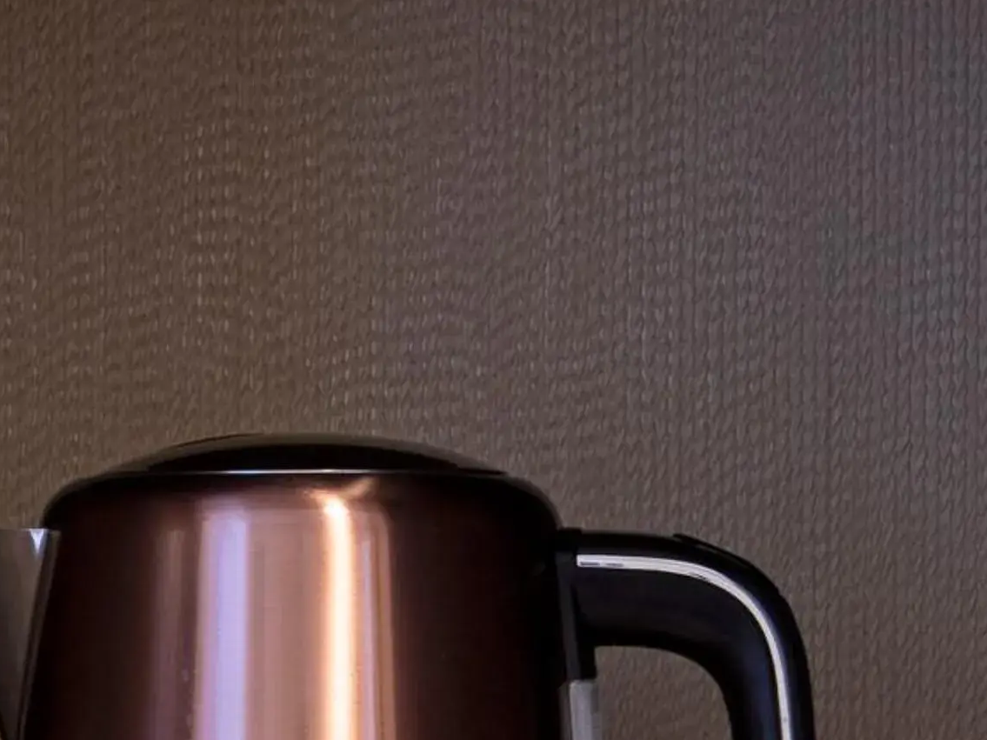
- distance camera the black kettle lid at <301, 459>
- 1180 millimeters
